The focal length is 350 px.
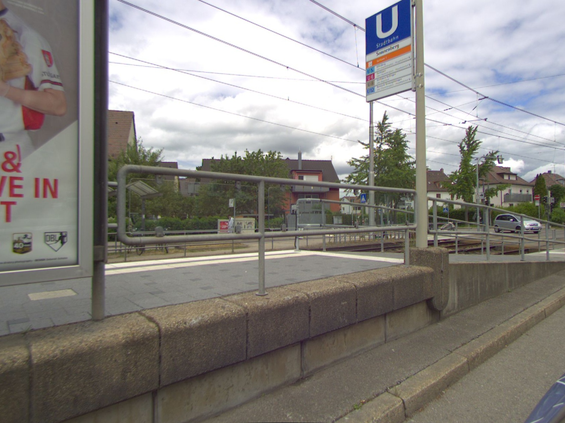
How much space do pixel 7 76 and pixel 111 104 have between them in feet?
1.67

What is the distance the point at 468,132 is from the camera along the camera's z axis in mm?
46938

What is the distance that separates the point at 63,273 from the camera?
9.37 m

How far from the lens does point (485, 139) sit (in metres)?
46.5

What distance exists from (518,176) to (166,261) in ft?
246

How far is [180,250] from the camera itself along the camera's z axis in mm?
14405

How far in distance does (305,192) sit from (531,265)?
4163 centimetres

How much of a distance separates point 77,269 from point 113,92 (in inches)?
361

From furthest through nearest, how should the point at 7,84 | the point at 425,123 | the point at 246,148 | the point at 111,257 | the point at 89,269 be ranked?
1. the point at 246,148
2. the point at 111,257
3. the point at 89,269
4. the point at 425,123
5. the point at 7,84

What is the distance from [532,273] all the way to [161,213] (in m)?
24.0

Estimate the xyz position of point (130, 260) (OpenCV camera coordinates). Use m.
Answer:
(-4.86, 1.51, 11.32)

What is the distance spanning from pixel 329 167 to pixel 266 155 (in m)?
18.6

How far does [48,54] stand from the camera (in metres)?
1.82

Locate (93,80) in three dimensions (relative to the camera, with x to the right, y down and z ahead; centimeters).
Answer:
(-108, -72, 200)

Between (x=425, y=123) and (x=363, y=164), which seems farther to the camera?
(x=363, y=164)

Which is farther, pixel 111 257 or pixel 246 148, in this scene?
pixel 246 148

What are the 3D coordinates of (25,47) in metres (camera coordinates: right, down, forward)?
(-1.29, -0.79, 1.77)

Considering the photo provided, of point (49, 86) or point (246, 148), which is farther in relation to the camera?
point (246, 148)

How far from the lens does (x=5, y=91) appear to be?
1.71 metres

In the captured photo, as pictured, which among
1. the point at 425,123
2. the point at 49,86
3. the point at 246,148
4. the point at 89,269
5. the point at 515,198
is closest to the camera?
the point at 49,86

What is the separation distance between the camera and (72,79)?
6.21ft

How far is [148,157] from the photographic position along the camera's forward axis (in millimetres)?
28523

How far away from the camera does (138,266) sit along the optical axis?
34.7 feet
